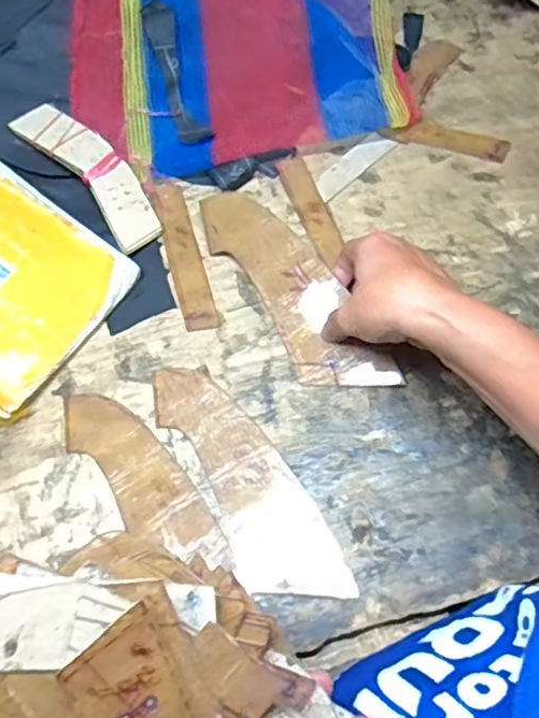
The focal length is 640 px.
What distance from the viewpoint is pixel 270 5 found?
551mm

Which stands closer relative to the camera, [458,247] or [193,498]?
[193,498]

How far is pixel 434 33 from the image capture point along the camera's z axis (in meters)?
0.583

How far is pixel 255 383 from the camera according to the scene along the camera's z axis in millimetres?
460

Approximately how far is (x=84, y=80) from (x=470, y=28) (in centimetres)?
35.4

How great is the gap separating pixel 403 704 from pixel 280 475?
0.530ft

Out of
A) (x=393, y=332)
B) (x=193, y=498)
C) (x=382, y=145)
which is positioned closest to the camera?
(x=393, y=332)

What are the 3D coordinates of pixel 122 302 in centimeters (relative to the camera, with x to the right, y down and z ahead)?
(-11.1, -4.3, 48.8)

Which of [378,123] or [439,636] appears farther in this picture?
[378,123]

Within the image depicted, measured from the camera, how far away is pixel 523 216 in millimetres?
502

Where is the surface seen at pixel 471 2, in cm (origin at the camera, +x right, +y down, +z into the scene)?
(19.3, -34.0, 59.7)

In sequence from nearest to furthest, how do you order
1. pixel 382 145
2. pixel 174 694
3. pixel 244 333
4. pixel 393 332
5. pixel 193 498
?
pixel 174 694 < pixel 393 332 < pixel 193 498 < pixel 244 333 < pixel 382 145

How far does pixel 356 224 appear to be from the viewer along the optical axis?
50.8 centimetres

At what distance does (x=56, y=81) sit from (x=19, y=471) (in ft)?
1.042

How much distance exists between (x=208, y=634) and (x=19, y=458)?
25.5cm

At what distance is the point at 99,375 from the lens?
469 mm

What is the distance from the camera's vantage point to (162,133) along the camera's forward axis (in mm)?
536

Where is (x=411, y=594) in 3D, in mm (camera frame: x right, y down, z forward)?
(88, 146, 398)

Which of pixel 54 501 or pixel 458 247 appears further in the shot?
pixel 458 247

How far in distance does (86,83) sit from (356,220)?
0.253 meters

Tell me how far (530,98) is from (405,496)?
369 mm

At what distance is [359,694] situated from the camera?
0.330 m

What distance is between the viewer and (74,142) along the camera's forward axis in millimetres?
518
